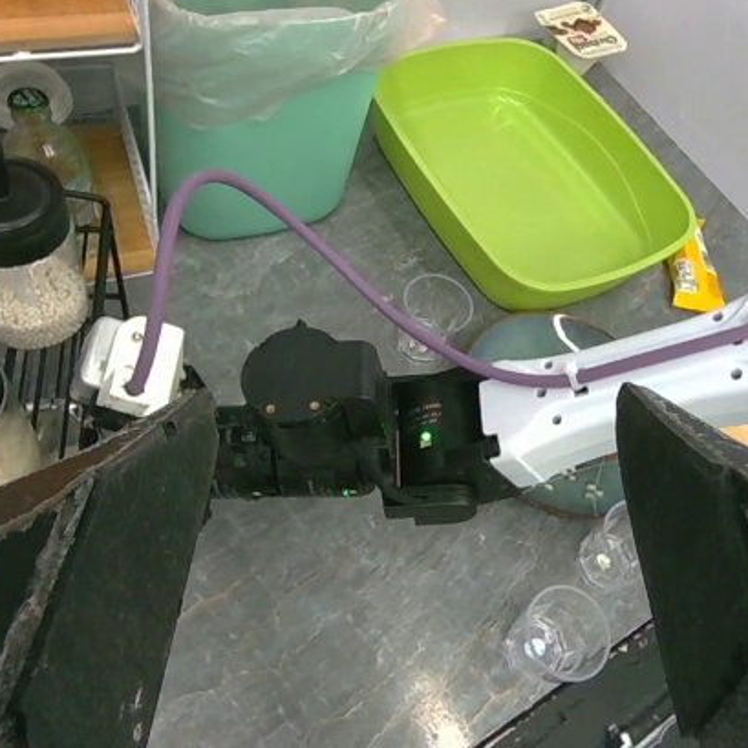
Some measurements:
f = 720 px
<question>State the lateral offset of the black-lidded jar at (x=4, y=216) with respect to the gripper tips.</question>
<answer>It comes to 21.7 cm to the left.</answer>
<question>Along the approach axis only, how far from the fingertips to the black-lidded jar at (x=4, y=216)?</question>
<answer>That'd be 19.9 cm.</answer>
